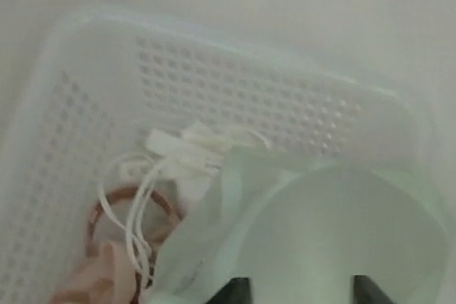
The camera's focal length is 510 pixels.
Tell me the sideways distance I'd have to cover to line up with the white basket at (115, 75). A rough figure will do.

left by 14 centimetres

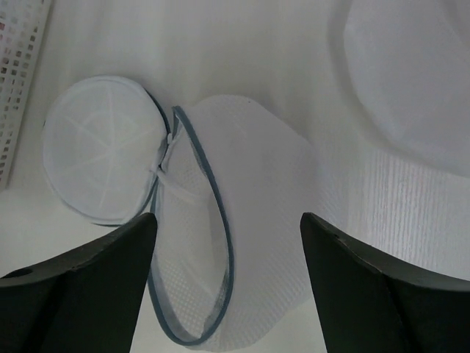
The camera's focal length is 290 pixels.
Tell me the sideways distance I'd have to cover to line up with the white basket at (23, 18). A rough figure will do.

left by 22 centimetres

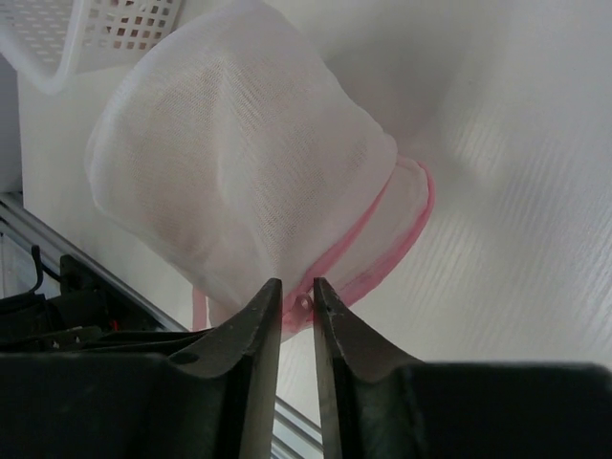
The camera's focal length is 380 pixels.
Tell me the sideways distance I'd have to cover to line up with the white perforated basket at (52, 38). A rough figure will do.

left by 21 centimetres

